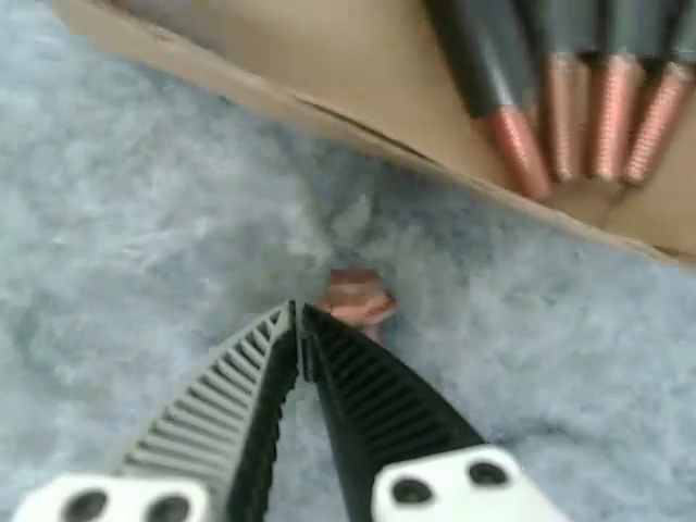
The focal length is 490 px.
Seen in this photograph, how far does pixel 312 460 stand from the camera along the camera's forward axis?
0.426 ft

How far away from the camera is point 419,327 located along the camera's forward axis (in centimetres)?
12.6

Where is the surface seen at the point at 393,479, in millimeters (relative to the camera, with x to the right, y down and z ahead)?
(8, 31, 70)

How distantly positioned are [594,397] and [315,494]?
0.081m

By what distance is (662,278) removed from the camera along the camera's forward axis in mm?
131

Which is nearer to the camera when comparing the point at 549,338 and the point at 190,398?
the point at 190,398

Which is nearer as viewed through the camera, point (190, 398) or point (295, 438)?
point (190, 398)

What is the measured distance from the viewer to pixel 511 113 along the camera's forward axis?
0.362 feet

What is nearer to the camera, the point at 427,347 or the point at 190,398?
the point at 190,398

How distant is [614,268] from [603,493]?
0.070 meters

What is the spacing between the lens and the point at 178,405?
92mm

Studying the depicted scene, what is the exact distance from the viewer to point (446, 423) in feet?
0.275

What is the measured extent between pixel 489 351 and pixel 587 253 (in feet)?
0.115

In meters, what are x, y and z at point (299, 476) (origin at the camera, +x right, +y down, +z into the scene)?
(-0.011, 0.057, 0.131)

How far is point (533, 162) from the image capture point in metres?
0.114

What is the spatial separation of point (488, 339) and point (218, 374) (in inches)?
2.77

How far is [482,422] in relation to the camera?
0.135 m
